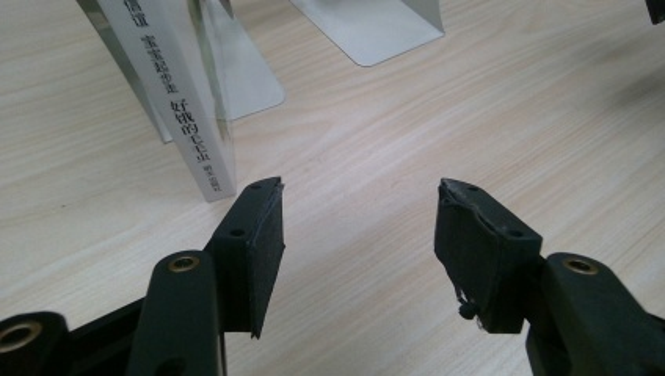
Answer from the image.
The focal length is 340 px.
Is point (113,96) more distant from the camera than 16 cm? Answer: Yep.
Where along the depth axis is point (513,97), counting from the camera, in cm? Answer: It's roughly 24.4 cm from the lens.
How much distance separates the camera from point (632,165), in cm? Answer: Maybe 21.6 cm.
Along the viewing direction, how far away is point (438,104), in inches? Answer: Maybe 9.3 in.
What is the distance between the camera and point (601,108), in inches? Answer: Somewhere near 9.6 in.
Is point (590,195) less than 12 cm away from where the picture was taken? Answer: Nope.
